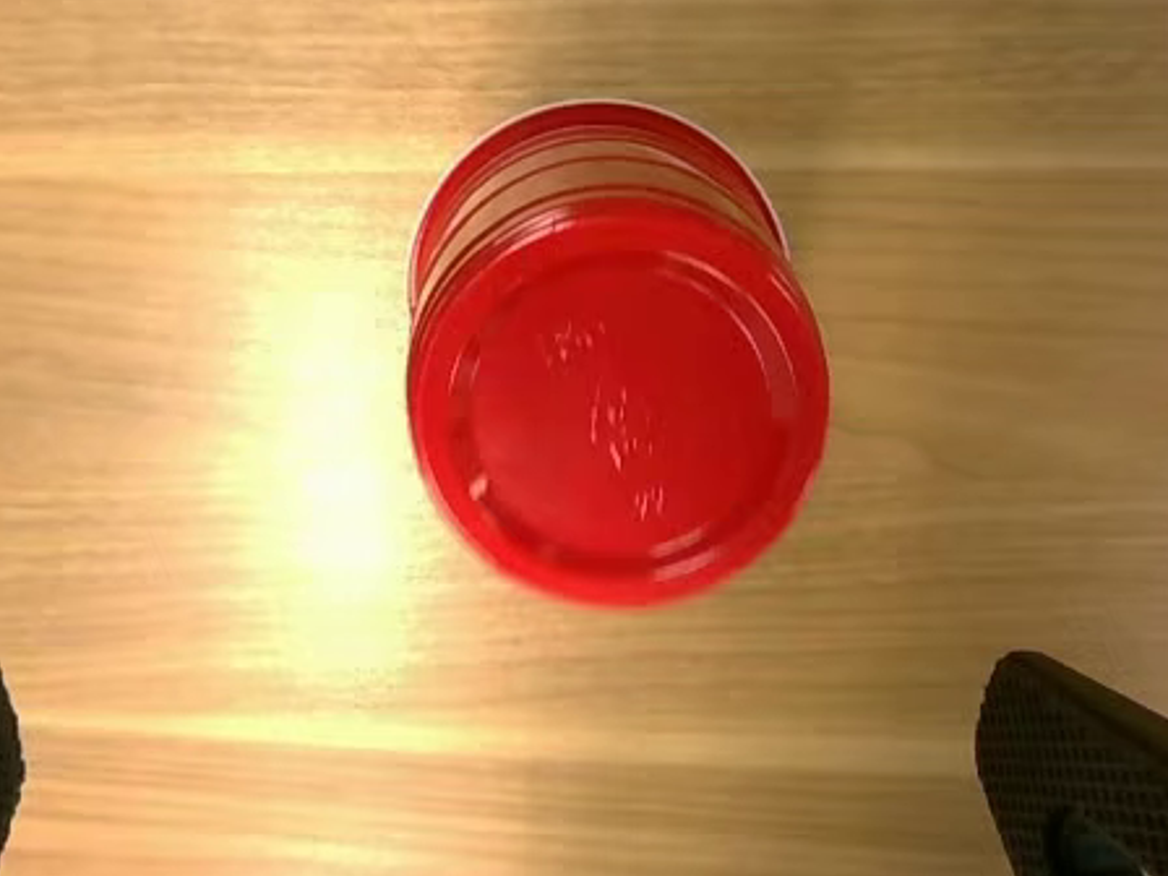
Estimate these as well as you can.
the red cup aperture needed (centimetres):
5.9
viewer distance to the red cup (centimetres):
14.5
